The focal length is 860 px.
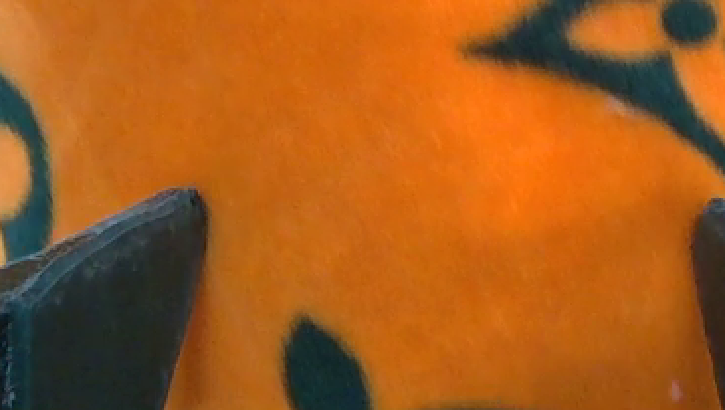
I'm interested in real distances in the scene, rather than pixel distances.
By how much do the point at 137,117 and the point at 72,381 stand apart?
0.192ft

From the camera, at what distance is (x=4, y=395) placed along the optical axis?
96 mm

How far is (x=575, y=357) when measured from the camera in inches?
5.97

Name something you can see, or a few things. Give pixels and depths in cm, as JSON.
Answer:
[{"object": "orange fabric", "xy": [474, 84], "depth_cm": 14.8}]

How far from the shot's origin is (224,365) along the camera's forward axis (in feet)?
0.518

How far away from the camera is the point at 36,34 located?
6.23 inches

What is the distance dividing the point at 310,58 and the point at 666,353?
0.083 metres

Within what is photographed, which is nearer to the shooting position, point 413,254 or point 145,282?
point 145,282

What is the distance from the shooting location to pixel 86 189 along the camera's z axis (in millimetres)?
159

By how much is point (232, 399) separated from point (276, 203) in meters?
0.035

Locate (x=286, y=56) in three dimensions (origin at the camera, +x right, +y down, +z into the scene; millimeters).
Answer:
(-13, -26, 151)

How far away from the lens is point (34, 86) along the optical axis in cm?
16.0

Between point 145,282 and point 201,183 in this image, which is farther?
point 201,183

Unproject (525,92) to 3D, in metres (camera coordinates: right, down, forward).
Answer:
(0.029, -0.020, 0.148)

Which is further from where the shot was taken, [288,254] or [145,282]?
[288,254]

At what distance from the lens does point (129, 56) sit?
0.155 m

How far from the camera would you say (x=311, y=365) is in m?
0.155
